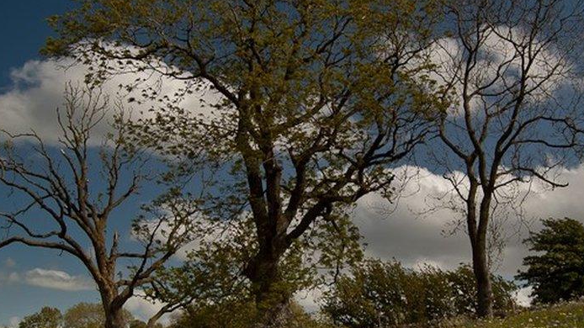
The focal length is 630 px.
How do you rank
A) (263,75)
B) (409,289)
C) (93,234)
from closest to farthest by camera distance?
(263,75), (93,234), (409,289)

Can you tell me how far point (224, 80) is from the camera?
28601mm

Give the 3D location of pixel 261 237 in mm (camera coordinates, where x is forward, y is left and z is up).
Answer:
(28262, 1381, -3307)

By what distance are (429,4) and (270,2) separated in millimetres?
7175

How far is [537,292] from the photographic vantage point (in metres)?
42.8

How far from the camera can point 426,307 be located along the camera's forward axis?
4366 cm

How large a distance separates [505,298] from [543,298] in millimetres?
2730

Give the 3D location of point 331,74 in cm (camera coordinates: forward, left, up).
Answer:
(2600, -162, 372)

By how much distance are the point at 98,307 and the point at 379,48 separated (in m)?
62.5

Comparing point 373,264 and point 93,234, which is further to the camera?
point 373,264

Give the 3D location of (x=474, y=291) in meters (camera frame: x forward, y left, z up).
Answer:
(43.49, -12.60, -8.81)

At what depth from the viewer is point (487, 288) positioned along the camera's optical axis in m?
27.3

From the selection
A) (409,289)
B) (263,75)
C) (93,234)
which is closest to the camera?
(263,75)

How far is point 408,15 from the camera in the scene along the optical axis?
27.6 metres

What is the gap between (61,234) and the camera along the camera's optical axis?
34.4 m

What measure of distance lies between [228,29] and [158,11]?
3156mm

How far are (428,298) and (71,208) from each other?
24.5 meters

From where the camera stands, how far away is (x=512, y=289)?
4289 cm

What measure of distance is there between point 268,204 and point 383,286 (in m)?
19.5

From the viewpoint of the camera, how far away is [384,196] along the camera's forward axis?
28.4 m

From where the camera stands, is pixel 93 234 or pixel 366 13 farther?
pixel 93 234

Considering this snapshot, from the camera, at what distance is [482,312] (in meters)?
26.7
